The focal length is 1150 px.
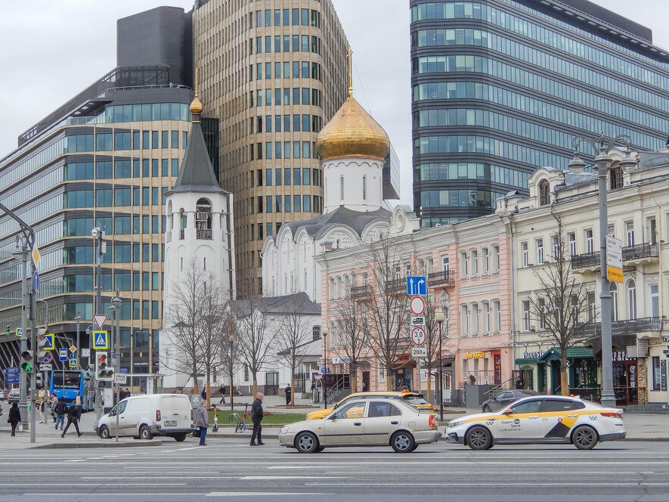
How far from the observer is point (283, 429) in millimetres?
29343

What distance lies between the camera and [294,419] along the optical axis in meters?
48.1

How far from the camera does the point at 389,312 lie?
66062 mm

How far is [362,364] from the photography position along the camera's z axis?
77.5 m

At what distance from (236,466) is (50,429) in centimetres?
2901

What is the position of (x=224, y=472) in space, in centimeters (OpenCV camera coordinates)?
(-217, 436, 2263)

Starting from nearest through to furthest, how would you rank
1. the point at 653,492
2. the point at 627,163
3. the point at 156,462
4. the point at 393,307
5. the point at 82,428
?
the point at 653,492 → the point at 156,462 → the point at 627,163 → the point at 82,428 → the point at 393,307

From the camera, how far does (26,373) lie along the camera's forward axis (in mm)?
45360

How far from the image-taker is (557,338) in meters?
50.8

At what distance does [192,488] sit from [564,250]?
141 feet

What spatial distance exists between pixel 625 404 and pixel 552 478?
3813cm

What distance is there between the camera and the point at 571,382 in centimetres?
6082

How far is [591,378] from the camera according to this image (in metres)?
59.0

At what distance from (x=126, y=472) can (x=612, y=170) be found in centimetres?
4024

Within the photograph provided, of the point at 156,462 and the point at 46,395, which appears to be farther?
the point at 46,395

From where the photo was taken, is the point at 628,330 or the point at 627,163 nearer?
the point at 627,163

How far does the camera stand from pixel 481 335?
223 feet

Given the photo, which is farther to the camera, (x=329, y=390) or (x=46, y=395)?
(x=329, y=390)

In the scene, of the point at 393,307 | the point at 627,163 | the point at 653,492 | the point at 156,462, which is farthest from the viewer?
the point at 393,307

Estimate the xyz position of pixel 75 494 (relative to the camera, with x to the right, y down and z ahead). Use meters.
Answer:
(-4.25, 3.99, 18.90)

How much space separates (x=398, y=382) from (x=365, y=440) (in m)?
45.8

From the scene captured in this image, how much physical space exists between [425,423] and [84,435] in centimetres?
2055

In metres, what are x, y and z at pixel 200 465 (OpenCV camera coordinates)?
(-2.92, 4.68, 25.16)
